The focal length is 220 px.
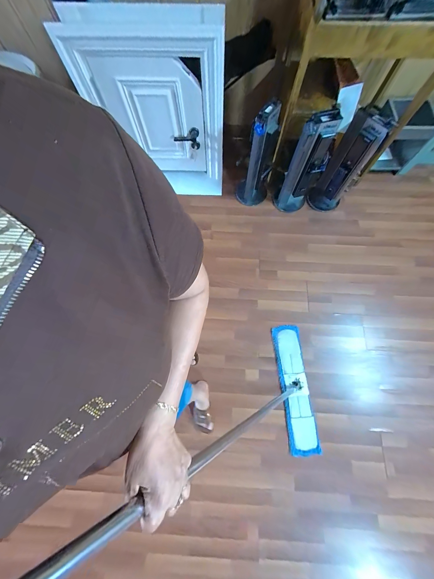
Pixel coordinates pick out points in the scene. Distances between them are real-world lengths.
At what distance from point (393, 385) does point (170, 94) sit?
1.834 m

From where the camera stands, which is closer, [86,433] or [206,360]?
[86,433]

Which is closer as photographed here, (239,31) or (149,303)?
(149,303)

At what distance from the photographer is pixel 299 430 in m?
1.078

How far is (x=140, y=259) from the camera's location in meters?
0.169

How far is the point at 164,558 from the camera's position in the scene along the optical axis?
0.950 m

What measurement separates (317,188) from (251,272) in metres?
0.660

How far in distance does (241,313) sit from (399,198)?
1263 mm

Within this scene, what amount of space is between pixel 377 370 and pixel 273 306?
2.038ft

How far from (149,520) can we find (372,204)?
1.794m

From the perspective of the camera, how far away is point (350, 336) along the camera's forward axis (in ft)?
3.997

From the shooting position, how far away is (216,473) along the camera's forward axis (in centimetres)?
105.2

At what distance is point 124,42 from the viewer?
3.279 feet

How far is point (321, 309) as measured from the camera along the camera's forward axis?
1272 millimetres

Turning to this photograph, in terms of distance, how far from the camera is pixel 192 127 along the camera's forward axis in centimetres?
122.7

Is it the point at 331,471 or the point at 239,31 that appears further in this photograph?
the point at 239,31

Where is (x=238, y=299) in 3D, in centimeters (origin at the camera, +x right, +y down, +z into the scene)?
(12.3, 6.0, 128.8)

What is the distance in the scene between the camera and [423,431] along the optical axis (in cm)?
103.6

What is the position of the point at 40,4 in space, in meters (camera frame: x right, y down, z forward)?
(-0.848, -1.367, 1.068)

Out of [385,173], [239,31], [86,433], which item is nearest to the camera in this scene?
[86,433]

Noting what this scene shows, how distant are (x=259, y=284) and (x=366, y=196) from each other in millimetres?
944

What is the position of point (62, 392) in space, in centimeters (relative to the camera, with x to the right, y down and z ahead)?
(-11.9, 7.9, 17.1)

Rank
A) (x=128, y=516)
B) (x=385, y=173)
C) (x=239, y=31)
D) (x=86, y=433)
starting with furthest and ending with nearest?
(x=385, y=173), (x=239, y=31), (x=128, y=516), (x=86, y=433)
